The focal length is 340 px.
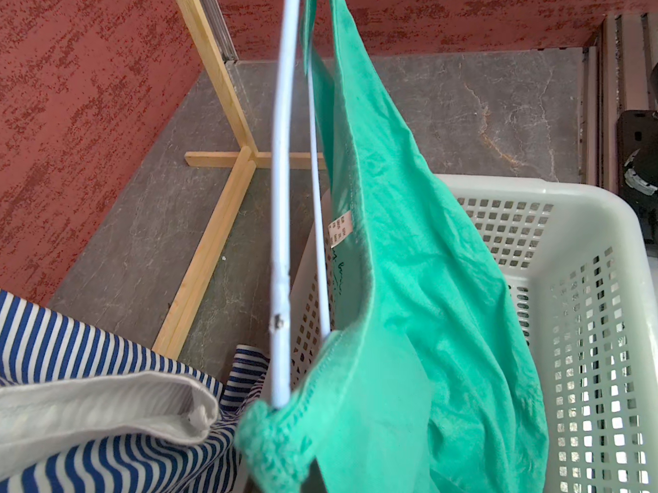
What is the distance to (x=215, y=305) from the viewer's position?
447 mm

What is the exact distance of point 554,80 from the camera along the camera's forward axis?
22.09 inches

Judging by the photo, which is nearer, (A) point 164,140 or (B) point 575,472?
(B) point 575,472

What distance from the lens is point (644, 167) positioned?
0.41 metres

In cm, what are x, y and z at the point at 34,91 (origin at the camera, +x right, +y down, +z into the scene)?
(-43.1, -21.3, 44.9)

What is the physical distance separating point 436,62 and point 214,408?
0.65 metres

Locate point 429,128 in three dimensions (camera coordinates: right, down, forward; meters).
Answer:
(0.148, -0.167, 0.552)

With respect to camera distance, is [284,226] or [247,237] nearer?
[284,226]

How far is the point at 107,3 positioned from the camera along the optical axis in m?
0.54

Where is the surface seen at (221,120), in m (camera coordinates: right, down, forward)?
(-0.218, -0.235, 0.662)

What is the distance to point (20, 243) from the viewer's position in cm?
45.9

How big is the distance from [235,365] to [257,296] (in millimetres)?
113

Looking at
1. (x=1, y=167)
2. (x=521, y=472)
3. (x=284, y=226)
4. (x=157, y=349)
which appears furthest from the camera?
(x=1, y=167)

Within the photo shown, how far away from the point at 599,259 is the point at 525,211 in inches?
2.66

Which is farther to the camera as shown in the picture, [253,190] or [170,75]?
[170,75]

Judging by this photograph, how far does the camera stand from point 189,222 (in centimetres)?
53.4

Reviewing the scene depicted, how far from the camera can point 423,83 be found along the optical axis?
0.61m

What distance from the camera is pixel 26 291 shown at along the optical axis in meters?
0.48

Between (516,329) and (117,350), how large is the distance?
1.086ft

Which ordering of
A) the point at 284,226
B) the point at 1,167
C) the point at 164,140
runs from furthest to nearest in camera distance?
the point at 164,140
the point at 1,167
the point at 284,226

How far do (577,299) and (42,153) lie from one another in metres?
0.70

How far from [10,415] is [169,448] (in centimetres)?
8.7

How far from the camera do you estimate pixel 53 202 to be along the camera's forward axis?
0.50 m
